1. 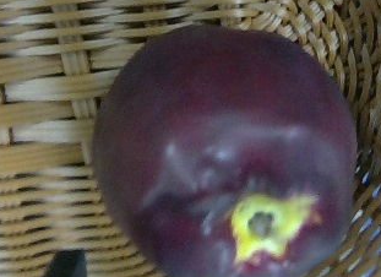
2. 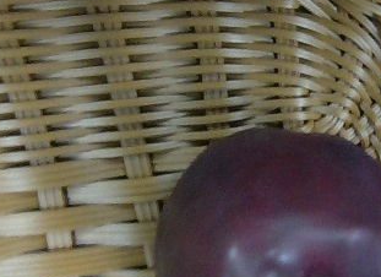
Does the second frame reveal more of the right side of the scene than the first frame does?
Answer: no
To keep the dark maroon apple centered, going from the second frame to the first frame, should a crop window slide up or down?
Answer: up
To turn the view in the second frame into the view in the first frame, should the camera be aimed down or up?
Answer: down
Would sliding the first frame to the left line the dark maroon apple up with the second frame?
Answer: no
